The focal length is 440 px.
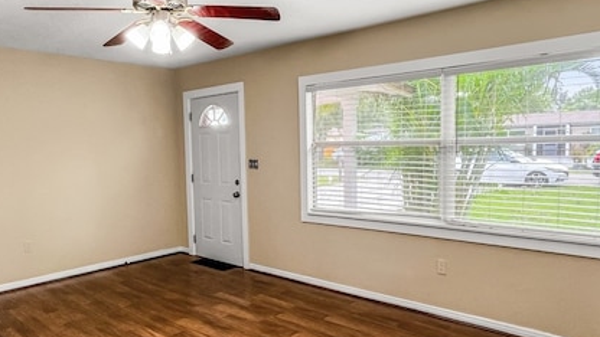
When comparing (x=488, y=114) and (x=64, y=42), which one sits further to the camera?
(x=64, y=42)

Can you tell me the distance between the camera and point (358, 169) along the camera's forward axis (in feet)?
13.2

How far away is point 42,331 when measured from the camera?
314cm

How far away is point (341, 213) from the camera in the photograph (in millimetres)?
4103

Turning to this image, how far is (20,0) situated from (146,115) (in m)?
2.48

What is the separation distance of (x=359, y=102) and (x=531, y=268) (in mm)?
1858

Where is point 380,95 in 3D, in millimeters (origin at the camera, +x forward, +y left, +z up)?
(3824, -677, 621)

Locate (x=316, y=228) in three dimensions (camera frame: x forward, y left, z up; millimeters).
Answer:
(4271, -153, -589)

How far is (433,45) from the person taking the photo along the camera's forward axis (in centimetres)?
346

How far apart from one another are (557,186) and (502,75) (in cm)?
84

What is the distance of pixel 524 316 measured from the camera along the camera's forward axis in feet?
10.3

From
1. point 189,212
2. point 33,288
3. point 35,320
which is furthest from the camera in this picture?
point 189,212

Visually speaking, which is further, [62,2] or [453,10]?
[453,10]

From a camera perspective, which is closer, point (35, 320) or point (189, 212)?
point (35, 320)

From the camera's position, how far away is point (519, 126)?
314cm

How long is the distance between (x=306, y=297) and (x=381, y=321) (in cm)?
79

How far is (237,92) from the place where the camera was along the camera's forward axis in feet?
15.8

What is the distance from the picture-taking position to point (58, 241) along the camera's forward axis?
443 centimetres

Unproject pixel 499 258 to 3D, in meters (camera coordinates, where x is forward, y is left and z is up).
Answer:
(3.25, -1.43, -0.65)

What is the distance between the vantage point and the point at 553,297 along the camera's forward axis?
3034 millimetres

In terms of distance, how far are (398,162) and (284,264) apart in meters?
1.65

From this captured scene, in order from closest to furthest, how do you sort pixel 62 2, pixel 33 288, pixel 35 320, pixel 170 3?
pixel 170 3 → pixel 62 2 → pixel 35 320 → pixel 33 288

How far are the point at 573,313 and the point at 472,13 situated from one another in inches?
85.1
